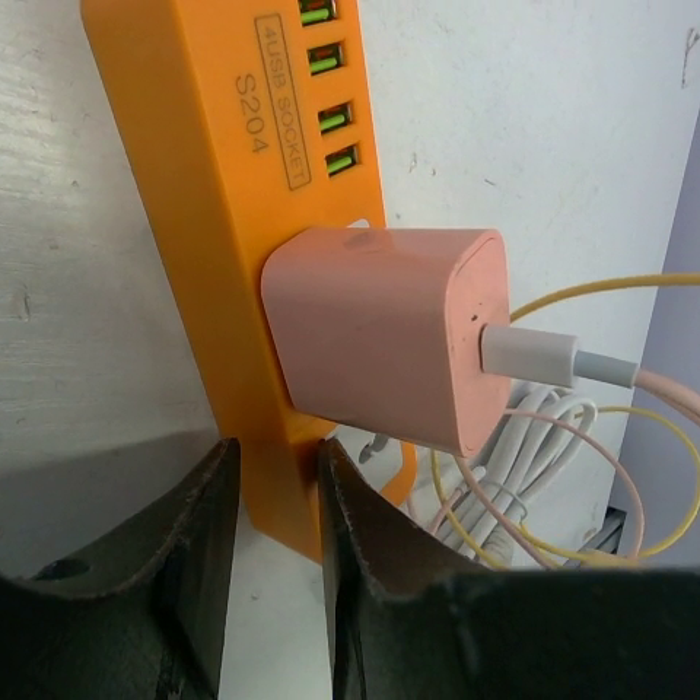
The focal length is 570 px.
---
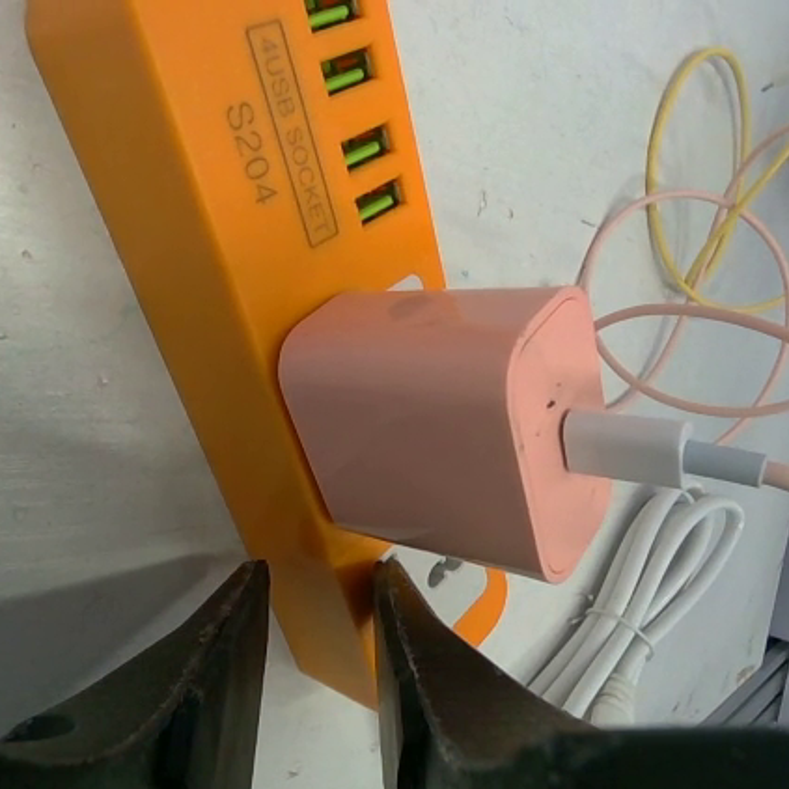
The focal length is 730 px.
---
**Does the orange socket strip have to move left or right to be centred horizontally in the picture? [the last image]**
right

